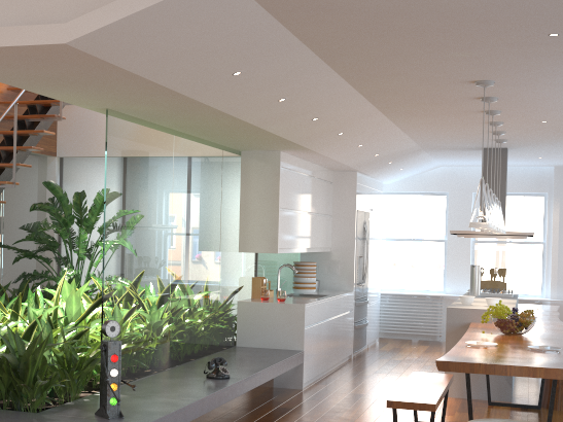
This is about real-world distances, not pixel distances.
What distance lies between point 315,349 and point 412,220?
4962mm

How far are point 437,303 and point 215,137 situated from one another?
6.62 m

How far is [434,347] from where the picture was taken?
12.5 metres

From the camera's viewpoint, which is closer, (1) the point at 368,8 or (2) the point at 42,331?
(1) the point at 368,8

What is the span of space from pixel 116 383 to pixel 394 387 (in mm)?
4361

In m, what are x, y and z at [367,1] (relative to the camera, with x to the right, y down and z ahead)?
(0.39, -0.96, 4.26)

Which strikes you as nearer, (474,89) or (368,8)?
(368,8)

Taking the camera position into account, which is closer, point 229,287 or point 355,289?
point 229,287

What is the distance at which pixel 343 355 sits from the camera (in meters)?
10.5

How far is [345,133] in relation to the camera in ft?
27.3

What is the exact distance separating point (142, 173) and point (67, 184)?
373 centimetres

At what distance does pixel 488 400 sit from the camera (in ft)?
26.7

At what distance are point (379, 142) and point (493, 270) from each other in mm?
2723

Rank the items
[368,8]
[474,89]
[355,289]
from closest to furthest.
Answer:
[368,8] < [474,89] < [355,289]

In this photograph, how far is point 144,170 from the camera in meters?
6.65

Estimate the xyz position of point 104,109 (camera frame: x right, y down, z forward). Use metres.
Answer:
(-1.19, -0.68, 6.12)

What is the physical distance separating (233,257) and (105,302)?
109 inches

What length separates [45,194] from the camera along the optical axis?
32.9ft

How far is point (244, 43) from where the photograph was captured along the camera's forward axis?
15.9ft

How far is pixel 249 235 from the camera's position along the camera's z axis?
8.81 meters

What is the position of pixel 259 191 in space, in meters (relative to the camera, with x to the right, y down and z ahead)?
(-0.21, -0.18, 8.80)

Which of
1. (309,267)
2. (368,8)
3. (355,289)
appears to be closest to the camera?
(368,8)

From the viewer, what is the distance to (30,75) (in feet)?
15.9
